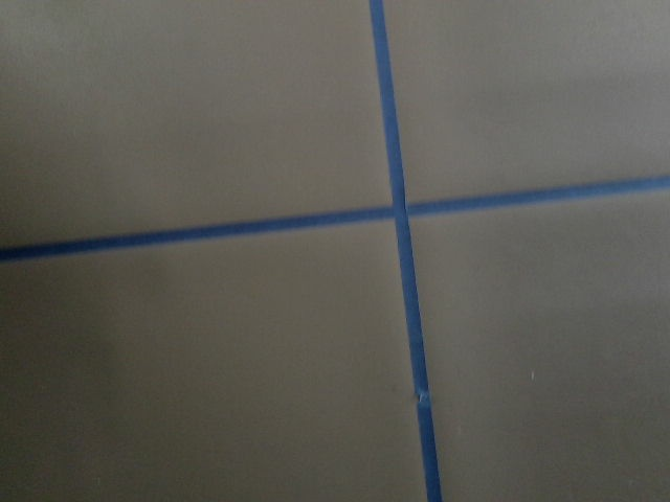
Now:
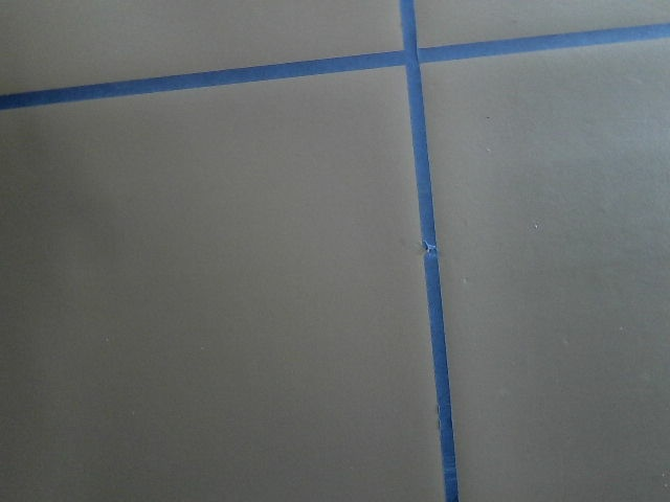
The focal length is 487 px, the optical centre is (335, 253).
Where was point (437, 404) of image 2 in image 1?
[426, 483]
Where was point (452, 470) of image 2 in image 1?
out of view
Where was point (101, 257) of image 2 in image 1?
[78, 331]
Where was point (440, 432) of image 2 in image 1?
out of view
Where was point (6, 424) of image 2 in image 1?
out of view
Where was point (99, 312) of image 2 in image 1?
[77, 387]
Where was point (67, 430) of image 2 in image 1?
out of view
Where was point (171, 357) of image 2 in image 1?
[148, 433]
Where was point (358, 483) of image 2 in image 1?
out of view
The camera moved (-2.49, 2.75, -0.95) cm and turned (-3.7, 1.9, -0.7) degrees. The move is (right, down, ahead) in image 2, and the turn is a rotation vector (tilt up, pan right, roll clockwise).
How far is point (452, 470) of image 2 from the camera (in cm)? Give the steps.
Match in image 1: out of view, so can't triangulate
Depth by eye ≈ 36.2 cm
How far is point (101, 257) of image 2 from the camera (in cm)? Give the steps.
Match in image 1: (78, 331)
Lens distortion: small
With the camera's turn undone = (78, 331) rotated by (3.7, -1.9, 0.7) degrees = (58, 297)
Disparity in x = 58 - 101 = -43 px
Pixels from centre = 58 - 335 = -277 px
Depth = (focal length × move right - pixels from centre × move ahead) / disparity = (487 × (-2.49) - (-277) × (-0.95)) / (-43) = (-1212.63 - 263.15) / (-43) = -1475.78 / (-43) = 34.3 cm
